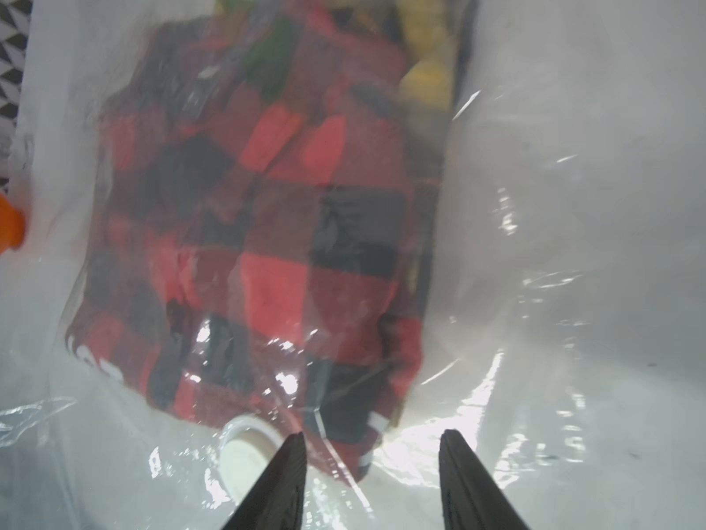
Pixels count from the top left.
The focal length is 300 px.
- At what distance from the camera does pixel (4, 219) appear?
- about 388 mm
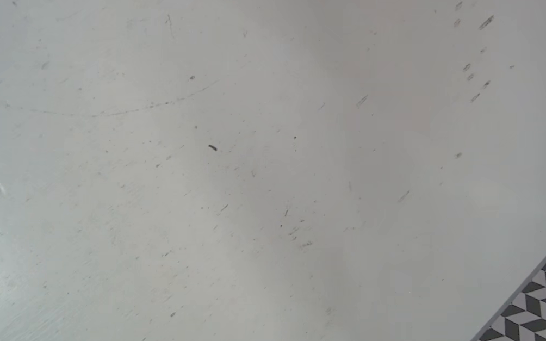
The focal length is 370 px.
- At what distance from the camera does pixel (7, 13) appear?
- about 175 mm
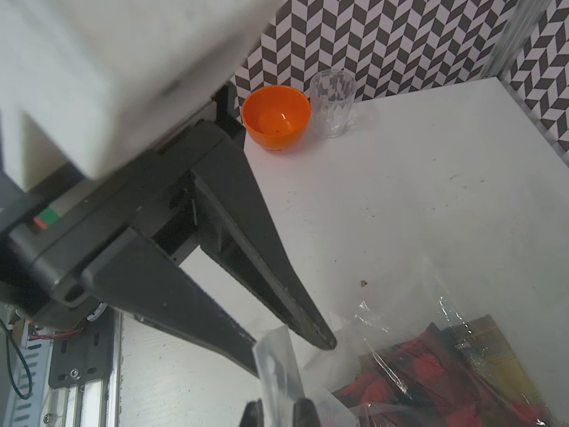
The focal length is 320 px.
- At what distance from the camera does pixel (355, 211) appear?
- about 514 mm
